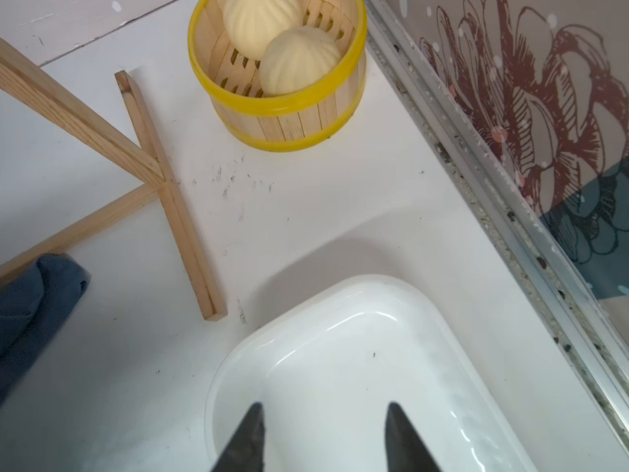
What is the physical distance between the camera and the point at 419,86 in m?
0.35

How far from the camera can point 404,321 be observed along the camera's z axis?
0.24 meters

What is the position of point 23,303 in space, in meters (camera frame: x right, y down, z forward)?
(-0.264, 0.057, 0.299)

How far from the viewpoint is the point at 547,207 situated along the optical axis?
0.995 ft

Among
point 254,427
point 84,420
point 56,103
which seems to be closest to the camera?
point 254,427

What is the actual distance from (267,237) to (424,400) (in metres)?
0.18

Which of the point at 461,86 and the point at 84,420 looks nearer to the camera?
the point at 84,420

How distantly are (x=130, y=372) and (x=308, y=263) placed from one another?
6.85 inches

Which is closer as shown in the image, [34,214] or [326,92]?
[326,92]

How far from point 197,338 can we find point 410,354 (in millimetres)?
177

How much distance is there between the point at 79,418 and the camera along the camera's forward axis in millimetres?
273

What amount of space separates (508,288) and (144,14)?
1.718 feet

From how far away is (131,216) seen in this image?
0.32 metres

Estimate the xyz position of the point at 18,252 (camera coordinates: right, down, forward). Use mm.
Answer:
(-295, 15, 328)

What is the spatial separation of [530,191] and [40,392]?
0.48m

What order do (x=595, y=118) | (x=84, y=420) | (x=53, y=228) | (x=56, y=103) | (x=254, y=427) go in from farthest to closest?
1. (x=53, y=228)
2. (x=84, y=420)
3. (x=595, y=118)
4. (x=56, y=103)
5. (x=254, y=427)

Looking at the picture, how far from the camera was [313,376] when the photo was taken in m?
0.25

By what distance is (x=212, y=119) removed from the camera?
0.34 m

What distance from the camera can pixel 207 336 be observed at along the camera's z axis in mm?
280

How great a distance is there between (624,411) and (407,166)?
0.26 metres

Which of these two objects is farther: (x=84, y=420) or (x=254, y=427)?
(x=84, y=420)

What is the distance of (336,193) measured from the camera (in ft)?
0.99

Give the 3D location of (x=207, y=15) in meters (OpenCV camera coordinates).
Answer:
(-0.100, -0.193, 0.305)
